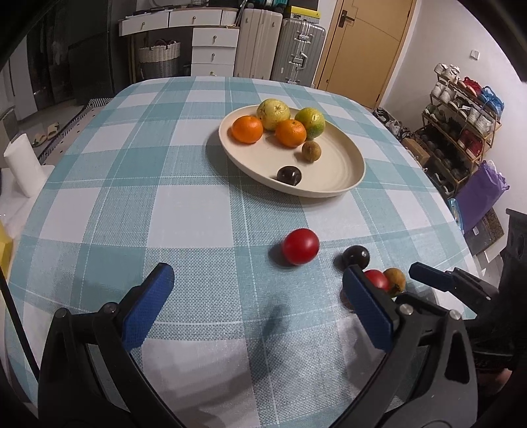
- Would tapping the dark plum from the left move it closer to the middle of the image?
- no
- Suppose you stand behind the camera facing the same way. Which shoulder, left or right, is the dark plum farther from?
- left
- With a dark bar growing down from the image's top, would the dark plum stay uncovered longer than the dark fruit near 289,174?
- yes
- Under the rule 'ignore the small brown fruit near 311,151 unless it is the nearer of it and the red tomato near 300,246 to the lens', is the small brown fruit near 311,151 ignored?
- yes
